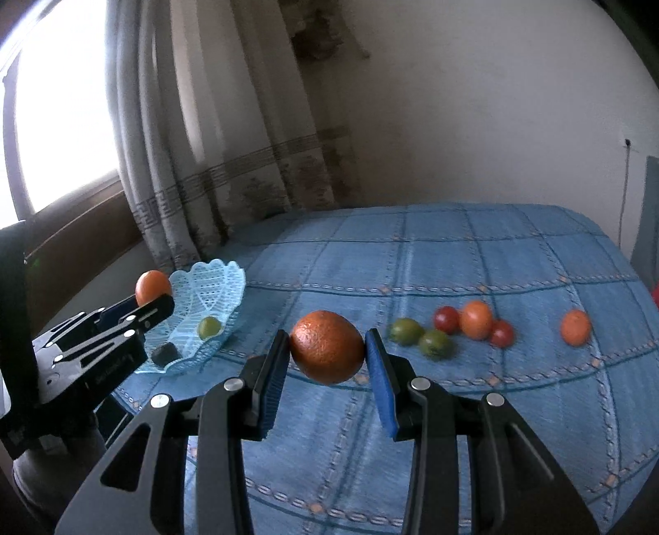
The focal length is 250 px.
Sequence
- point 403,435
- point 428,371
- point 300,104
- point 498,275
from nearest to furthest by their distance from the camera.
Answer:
point 403,435 → point 428,371 → point 498,275 → point 300,104

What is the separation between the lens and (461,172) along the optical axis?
0.967m

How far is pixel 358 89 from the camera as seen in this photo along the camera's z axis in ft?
3.007

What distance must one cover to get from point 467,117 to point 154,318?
120.5 centimetres

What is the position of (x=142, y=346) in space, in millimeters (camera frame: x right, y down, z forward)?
(-102, 41, 108)

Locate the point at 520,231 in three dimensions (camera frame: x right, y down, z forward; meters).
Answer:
(0.333, -0.070, 0.339)

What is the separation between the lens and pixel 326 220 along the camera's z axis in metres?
0.545

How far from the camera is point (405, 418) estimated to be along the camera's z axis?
0.216 feet

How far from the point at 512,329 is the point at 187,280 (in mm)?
451

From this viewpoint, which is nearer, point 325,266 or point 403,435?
point 403,435

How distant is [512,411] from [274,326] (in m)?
0.282

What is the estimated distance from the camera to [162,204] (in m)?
0.352

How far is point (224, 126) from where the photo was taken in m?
0.525

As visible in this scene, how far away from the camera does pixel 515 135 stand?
752 millimetres

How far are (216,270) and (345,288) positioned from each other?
0.201m

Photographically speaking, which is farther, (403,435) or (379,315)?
(379,315)

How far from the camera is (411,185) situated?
1098mm
